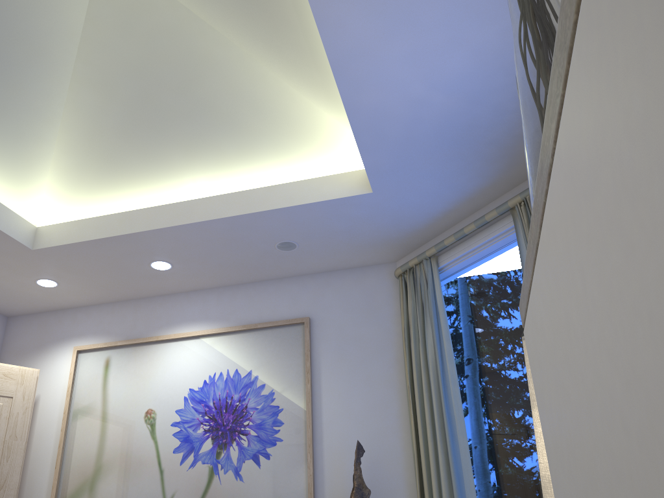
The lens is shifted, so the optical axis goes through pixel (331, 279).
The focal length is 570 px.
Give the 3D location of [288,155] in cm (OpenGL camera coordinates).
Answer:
(-23, 67, -309)

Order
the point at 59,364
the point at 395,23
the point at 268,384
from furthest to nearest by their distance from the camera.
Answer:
the point at 59,364, the point at 268,384, the point at 395,23

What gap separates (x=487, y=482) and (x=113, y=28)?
2862mm

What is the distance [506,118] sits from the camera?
95.4 inches

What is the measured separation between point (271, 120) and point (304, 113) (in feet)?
0.59

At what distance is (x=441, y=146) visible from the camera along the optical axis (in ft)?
8.46

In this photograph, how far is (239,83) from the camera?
2894 mm

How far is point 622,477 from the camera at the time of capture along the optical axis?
28cm

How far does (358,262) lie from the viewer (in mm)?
3626

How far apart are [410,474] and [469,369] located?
0.66 metres

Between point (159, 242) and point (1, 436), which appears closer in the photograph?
point (159, 242)

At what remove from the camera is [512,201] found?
9.16ft

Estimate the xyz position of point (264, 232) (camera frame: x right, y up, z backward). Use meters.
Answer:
(-0.38, 0.27, -3.23)

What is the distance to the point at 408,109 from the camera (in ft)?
7.71

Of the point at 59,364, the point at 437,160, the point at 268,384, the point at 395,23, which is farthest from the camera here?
the point at 59,364

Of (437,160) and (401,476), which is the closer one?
(437,160)

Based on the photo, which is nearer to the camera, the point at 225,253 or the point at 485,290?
the point at 485,290

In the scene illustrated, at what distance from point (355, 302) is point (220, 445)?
119 centimetres

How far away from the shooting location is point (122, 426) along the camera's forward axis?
3634 millimetres

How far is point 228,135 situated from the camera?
306 cm

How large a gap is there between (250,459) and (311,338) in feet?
2.62

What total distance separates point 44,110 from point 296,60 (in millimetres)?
1393

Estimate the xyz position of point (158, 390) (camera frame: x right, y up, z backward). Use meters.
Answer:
(-1.11, -0.71, -3.68)
